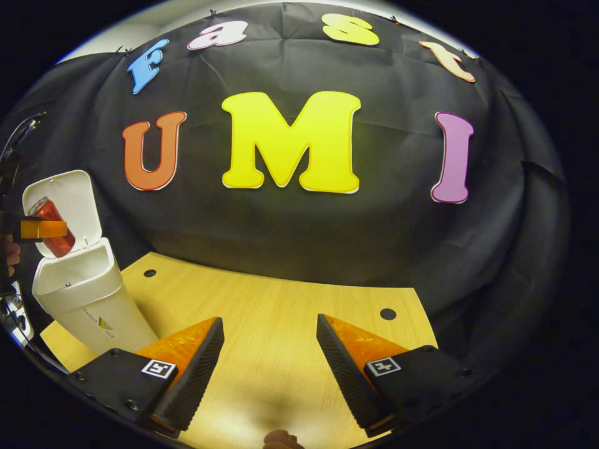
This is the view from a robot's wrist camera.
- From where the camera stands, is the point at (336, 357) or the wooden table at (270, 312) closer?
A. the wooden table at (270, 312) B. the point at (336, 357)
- B.
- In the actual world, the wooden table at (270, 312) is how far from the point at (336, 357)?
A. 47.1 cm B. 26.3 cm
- A.
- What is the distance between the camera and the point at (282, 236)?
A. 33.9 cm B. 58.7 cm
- B.
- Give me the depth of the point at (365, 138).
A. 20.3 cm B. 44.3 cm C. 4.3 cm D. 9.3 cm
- B.
